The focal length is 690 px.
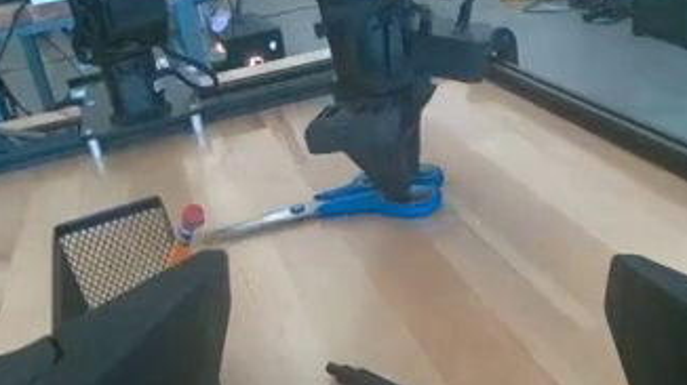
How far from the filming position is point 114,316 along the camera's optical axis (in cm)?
7.8

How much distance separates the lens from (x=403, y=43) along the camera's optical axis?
0.47 m

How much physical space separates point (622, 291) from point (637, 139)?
47.6 cm

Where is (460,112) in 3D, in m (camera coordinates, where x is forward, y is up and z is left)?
(0.687, 0.081, -0.119)

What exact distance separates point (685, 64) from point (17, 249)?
322.8cm

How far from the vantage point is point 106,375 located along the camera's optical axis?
6.5 centimetres

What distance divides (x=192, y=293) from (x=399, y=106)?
399mm

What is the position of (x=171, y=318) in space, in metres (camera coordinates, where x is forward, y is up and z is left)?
(0.079, -0.014, 0.020)

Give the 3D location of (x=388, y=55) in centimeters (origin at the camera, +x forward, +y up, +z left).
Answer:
(46.0, 9.3, -3.1)

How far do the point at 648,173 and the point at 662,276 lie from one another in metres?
0.46

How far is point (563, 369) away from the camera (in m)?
0.34

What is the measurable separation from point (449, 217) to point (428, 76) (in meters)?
0.10

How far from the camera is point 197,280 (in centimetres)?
9.0

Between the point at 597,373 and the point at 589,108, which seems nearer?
the point at 597,373

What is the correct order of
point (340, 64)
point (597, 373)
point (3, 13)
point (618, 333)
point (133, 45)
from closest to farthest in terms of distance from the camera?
point (618, 333) → point (597, 373) → point (340, 64) → point (133, 45) → point (3, 13)

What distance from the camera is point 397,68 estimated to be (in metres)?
0.47

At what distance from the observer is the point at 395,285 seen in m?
0.43

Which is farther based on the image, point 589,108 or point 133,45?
point 133,45

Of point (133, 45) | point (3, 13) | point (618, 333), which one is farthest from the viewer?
point (3, 13)

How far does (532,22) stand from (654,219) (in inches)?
153.98

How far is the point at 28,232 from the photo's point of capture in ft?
1.92

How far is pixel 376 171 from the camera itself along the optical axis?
491 mm
